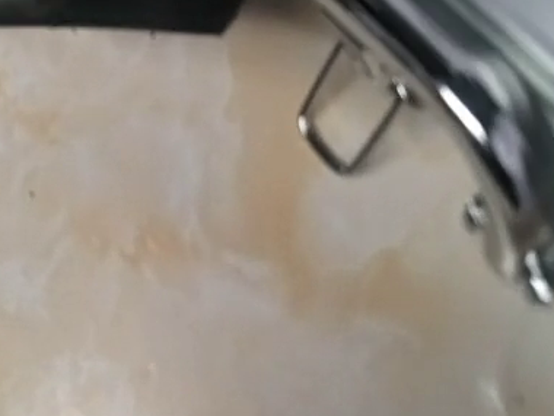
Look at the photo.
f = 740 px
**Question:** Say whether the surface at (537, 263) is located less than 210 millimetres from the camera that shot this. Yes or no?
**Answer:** yes

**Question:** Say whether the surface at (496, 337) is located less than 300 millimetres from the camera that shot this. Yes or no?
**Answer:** yes

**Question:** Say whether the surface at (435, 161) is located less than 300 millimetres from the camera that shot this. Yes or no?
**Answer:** yes

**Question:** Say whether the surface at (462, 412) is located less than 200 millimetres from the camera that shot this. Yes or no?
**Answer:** yes

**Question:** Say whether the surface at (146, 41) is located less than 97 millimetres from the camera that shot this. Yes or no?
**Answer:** no

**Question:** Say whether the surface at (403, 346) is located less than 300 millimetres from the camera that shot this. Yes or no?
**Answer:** yes

